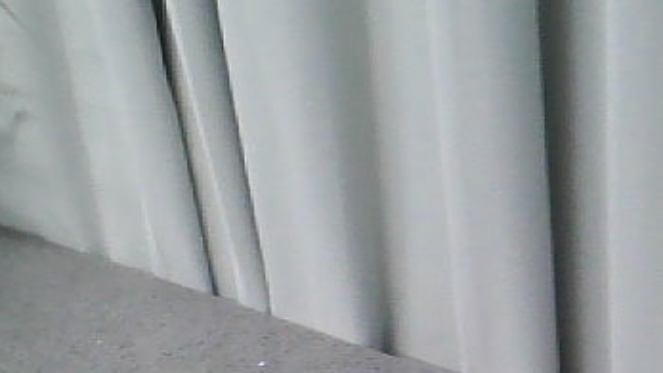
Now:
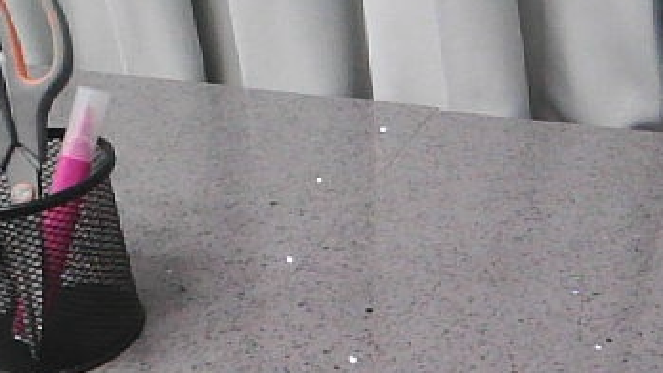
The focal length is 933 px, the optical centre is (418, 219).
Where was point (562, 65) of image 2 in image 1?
out of view
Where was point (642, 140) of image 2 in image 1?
out of view
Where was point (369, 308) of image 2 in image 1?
out of view
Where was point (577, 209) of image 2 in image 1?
out of view
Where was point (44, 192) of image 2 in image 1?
out of view
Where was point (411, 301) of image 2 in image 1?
out of view
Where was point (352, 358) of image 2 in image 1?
out of view
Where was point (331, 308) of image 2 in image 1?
out of view
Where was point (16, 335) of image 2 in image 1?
out of view
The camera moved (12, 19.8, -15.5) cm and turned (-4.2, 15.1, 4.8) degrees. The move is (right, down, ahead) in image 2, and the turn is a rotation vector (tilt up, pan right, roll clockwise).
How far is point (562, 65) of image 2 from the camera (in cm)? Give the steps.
Match in image 1: out of view, so can't triangulate
Depth by eye ≈ 71.0 cm
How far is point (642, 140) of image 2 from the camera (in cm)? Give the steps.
Match in image 1: out of view, so can't triangulate
Depth by eye ≈ 65.0 cm
